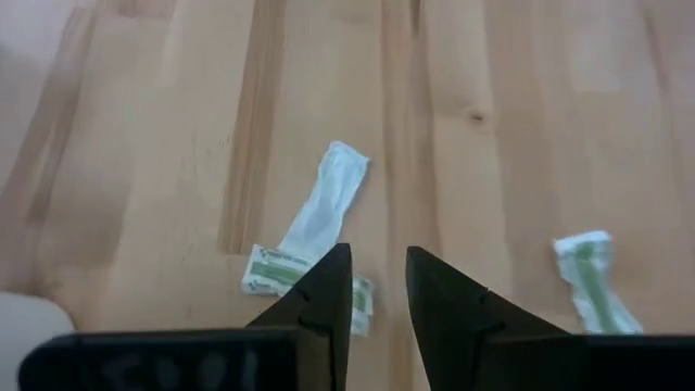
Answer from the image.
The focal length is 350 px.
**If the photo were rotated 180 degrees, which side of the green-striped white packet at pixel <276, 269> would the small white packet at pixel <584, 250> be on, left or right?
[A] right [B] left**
B

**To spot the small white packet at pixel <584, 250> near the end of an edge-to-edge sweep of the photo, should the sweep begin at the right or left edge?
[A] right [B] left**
B

